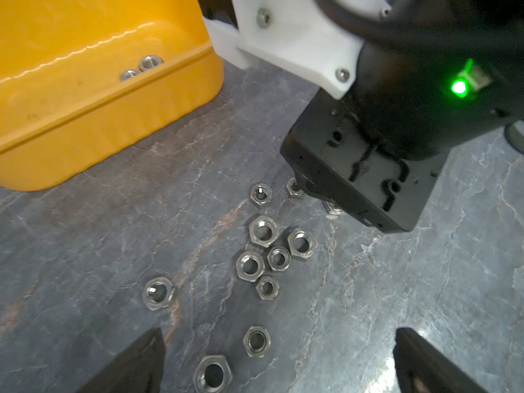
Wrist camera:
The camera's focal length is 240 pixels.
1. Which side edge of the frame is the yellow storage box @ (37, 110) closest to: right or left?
left
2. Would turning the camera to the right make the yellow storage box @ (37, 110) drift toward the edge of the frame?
yes
